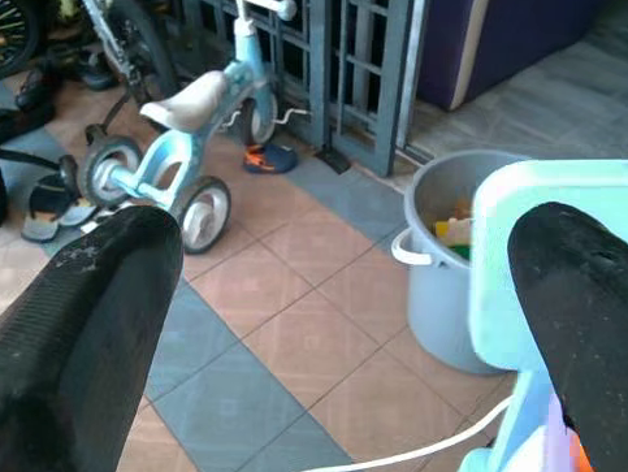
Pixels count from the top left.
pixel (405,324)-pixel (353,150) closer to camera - pixel (405,324)
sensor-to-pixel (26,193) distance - 1.30 m
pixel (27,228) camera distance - 1.19 m
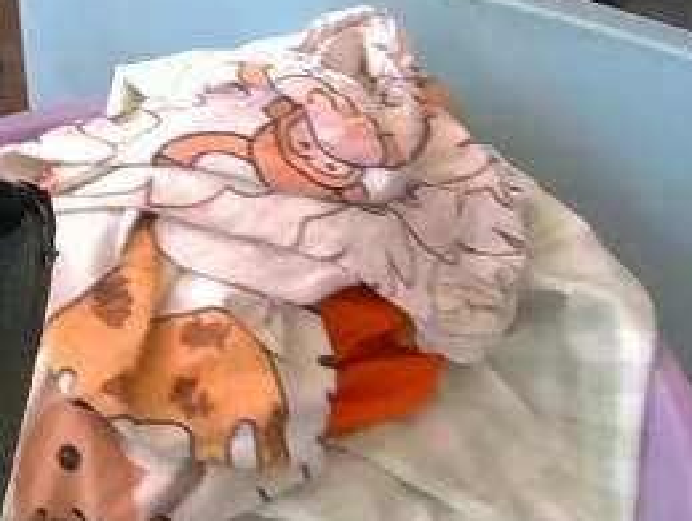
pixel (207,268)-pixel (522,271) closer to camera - pixel (207,268)
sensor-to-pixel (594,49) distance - 0.47 m
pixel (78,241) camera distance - 0.34 m
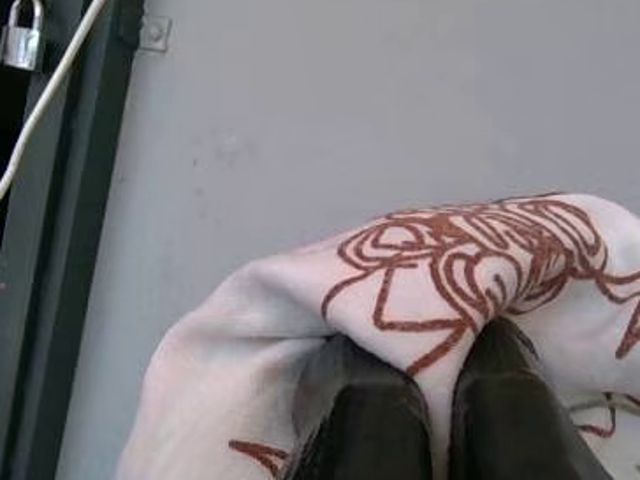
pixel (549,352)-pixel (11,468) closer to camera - pixel (549,352)
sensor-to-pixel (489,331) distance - 0.09 m
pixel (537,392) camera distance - 0.07 m
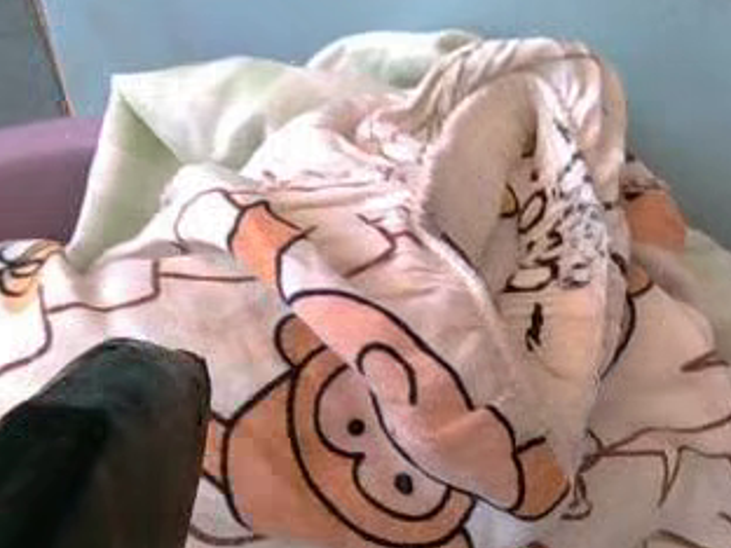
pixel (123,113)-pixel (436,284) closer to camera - pixel (436,284)
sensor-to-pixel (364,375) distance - 0.14 m
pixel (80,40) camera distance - 0.33 m
